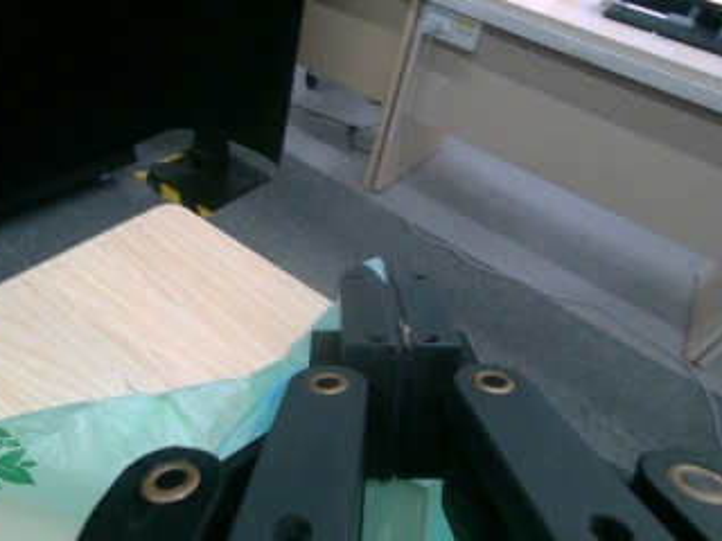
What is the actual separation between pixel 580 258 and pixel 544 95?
684 mm

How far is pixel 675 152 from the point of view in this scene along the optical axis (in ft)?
4.319

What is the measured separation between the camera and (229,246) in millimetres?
556

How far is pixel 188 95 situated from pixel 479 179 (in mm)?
1208

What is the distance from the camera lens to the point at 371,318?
0.288 feet

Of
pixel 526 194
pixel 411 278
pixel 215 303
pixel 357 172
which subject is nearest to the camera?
pixel 411 278

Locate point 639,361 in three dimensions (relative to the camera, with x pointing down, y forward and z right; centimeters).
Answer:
(27.4, 150.7, 83.2)

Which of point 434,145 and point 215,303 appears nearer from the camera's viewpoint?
point 215,303

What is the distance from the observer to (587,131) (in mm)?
1408

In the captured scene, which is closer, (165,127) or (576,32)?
(576,32)

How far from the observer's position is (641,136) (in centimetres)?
134.1

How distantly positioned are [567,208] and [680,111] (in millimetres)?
837

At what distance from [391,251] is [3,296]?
49.36 inches

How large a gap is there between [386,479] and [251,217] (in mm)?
1545

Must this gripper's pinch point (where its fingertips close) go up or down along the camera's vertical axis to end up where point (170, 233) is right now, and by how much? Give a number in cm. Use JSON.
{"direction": "up", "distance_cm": 4.9}

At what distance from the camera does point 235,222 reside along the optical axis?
5.063 ft

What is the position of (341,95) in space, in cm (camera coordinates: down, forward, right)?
(-85.5, 239.6, -9.7)

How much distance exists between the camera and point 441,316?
8.9 centimetres

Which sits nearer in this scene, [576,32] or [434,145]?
[576,32]

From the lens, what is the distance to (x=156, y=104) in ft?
4.752

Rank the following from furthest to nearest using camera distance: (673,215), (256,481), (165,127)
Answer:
(165,127), (673,215), (256,481)

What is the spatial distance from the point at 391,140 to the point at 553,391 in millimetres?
963

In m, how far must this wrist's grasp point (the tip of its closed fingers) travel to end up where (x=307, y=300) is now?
0.417

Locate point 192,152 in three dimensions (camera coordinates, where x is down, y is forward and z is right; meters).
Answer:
(-0.398, 1.618, -0.566)

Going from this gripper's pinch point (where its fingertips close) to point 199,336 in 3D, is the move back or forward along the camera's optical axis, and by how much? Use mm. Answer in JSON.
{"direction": "forward", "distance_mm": 346}

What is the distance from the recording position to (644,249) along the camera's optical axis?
1.983 meters

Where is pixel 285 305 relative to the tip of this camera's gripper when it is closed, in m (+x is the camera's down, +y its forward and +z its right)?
(0.030, 0.398, -0.083)
